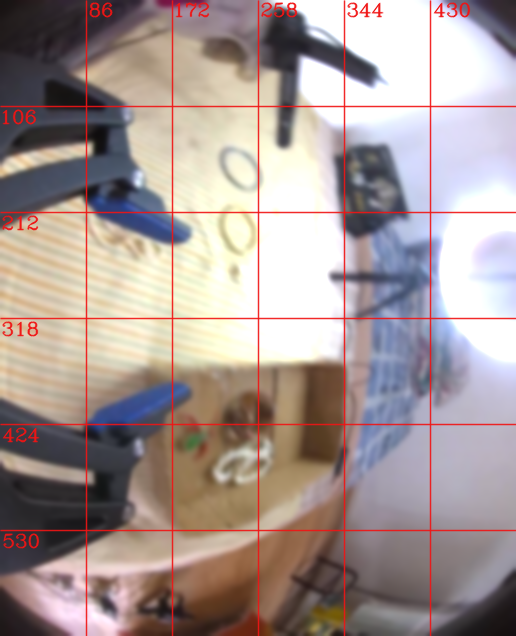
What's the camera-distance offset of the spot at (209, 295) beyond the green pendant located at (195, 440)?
About 4.0 cm.
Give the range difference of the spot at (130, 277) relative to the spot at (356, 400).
About -29.6 cm.
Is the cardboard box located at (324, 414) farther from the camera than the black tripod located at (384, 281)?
No.
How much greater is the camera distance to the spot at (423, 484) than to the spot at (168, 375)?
About 79.0 cm.
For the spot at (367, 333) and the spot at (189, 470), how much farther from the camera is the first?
About 32.9 cm.
